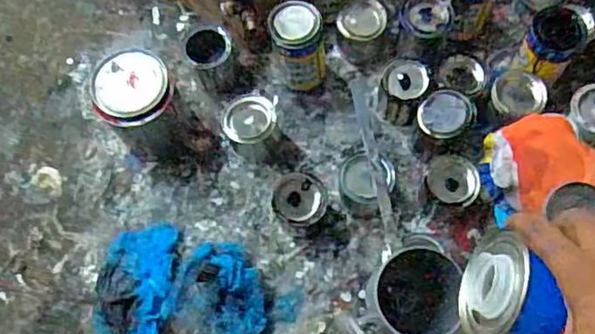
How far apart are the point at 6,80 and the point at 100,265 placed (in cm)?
33.8

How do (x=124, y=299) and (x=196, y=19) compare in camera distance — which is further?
(x=196, y=19)

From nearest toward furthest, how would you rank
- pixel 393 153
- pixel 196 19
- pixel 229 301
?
pixel 229 301, pixel 393 153, pixel 196 19

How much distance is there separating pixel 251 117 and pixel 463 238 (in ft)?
1.08

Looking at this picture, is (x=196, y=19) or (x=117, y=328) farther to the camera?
(x=196, y=19)

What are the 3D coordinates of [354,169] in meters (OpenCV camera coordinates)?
(0.074, 0.004, 0.761)

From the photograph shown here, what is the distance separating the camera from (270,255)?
2.650 ft

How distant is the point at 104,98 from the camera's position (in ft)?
2.46

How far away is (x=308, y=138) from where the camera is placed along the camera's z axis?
86.6cm

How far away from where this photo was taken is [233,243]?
32.05 inches

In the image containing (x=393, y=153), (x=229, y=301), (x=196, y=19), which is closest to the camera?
(x=229, y=301)

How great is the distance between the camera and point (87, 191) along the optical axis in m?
0.85

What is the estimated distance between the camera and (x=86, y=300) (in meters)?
0.80

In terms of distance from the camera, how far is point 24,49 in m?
0.94

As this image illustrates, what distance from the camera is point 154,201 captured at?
33.08 inches

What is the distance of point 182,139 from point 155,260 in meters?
0.18

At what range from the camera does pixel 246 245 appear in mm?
814

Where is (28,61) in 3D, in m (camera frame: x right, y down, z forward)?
(-0.413, -0.162, 0.932)

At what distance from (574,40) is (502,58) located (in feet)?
0.37

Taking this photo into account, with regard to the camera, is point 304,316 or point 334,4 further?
point 334,4

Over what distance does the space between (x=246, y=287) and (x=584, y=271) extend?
474 mm

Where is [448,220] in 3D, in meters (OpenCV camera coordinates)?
(0.207, 0.074, 0.801)

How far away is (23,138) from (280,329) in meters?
0.47
